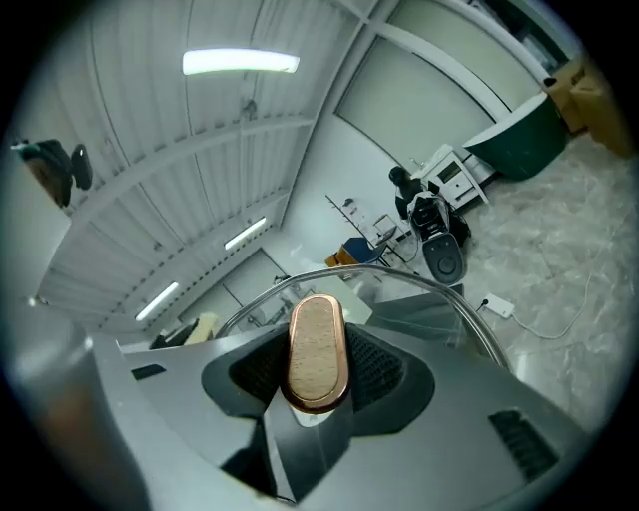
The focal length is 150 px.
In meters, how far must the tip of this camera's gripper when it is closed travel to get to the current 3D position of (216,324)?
0.20

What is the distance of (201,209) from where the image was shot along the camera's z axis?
83.47 inches

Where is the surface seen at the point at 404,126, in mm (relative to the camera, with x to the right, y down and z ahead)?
(1303, -1917, 1705)

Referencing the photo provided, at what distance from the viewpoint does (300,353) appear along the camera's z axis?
78mm

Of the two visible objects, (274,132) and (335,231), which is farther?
(335,231)

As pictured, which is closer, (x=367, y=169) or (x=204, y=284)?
(x=367, y=169)

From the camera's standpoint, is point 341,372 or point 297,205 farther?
point 297,205

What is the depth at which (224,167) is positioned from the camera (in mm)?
1888

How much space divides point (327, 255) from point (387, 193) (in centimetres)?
260.3

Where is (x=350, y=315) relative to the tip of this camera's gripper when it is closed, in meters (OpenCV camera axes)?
(0.098, 0.131, 0.301)

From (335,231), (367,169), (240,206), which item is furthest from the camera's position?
(335,231)

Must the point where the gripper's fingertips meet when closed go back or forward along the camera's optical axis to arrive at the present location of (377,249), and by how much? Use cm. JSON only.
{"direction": "forward", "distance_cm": 211.6}

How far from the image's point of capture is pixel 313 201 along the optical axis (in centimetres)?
371.9

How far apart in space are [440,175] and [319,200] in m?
2.62

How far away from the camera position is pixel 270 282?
474.0cm

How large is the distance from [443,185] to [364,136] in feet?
5.06

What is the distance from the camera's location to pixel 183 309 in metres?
3.33

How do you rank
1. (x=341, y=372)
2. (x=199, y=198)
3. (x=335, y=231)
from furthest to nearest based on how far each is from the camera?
(x=335, y=231) > (x=199, y=198) > (x=341, y=372)

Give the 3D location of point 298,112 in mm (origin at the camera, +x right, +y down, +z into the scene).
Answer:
(-365, -2407, 2023)

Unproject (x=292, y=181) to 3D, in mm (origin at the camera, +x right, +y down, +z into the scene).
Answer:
(-682, -1778, 3538)

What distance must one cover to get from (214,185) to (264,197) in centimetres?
154.2

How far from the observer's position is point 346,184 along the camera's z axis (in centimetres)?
290.2

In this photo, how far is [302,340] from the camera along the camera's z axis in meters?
0.08

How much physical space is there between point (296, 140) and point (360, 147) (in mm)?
1320

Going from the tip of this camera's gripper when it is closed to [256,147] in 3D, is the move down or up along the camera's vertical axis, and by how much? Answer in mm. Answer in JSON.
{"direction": "up", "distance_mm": 1766}

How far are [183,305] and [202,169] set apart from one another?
13.226ft

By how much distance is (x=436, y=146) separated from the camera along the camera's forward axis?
5.275 feet
